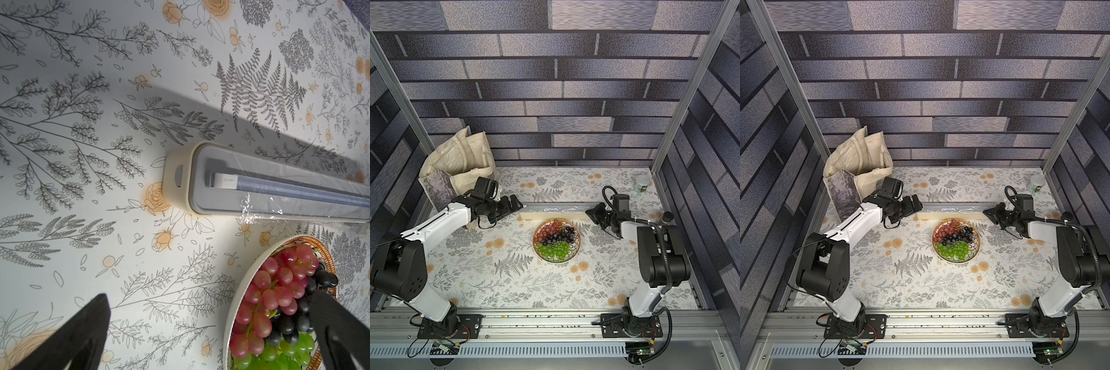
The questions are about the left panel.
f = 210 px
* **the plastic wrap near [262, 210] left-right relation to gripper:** Right.
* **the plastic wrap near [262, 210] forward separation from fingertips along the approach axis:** 3.4 inches.
